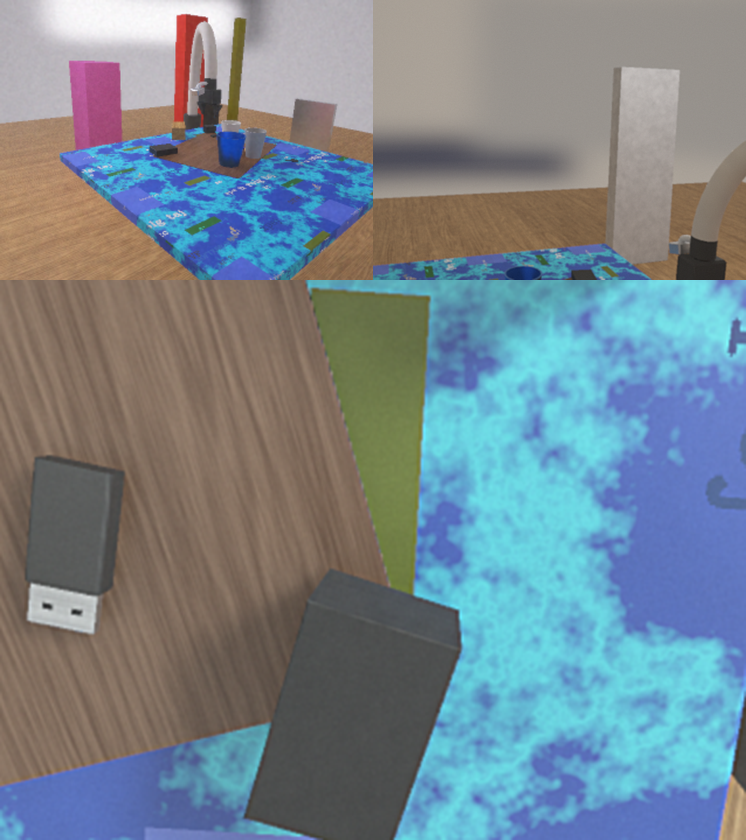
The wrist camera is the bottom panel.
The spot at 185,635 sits 6.8 in from the camera.
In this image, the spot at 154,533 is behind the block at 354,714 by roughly 1.1 in.
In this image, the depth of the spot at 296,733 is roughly 5.6 in.
